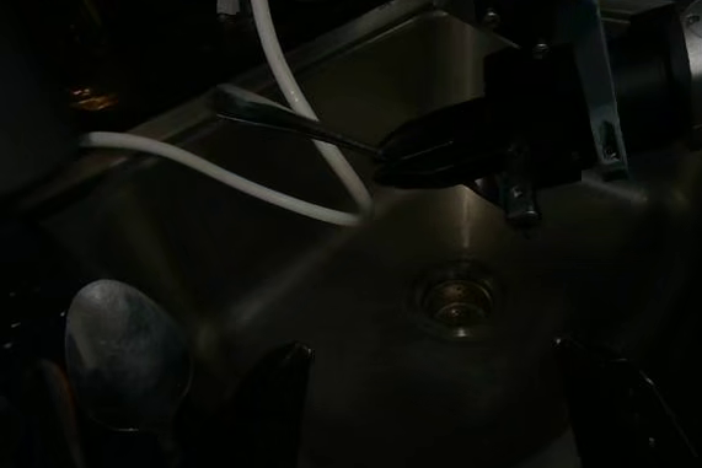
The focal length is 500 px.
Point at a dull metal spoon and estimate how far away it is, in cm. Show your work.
Location: (123, 347)
Edge pixels: (118, 430), (136, 290)
Size in the image = sqrt((136 - 118)^2 + (430 - 290)^2) = 141 px
Real size ≈ 5.4 cm
Depth = focal length * real size / size in the image = 500 * 5.4 / 141 = 19.1 cm
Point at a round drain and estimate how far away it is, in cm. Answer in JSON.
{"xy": [457, 299], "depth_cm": 51.1}
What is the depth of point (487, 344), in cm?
47.2
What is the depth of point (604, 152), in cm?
17.7
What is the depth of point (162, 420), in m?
0.185
